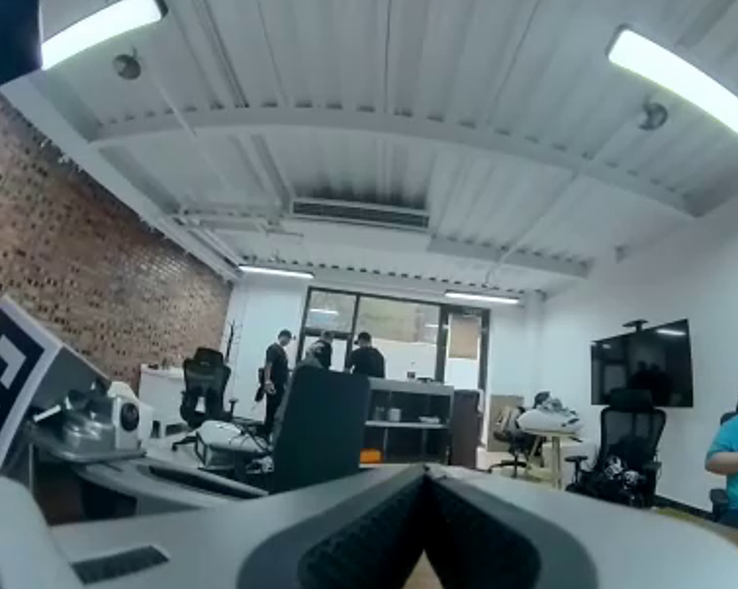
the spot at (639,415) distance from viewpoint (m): 1.45
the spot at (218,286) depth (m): 4.76
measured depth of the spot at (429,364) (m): 4.19
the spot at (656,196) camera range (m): 1.70
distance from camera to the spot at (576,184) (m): 2.11
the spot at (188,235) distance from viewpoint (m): 3.72
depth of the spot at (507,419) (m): 3.05
